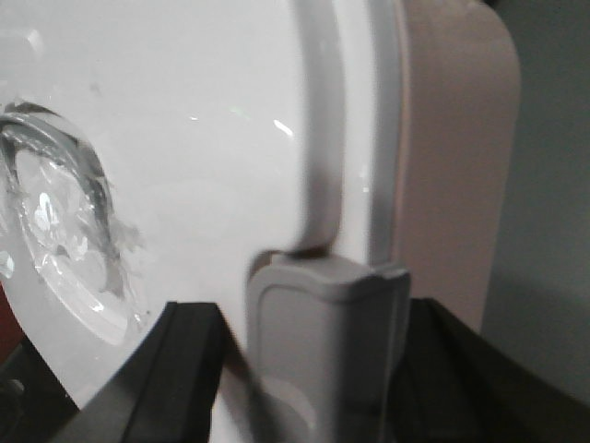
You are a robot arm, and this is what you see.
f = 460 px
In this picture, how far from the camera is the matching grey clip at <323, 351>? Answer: 8.2 centimeters
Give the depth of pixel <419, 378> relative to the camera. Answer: 7.9 centimeters
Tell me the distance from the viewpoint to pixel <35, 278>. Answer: 27.5 centimeters
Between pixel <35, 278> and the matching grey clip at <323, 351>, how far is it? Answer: 25.0 centimeters
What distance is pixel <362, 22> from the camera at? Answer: 7.8 centimeters
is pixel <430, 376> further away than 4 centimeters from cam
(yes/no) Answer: yes
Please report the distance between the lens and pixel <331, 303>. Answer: 7.8 centimeters
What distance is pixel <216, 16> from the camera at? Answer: 8.9 centimeters
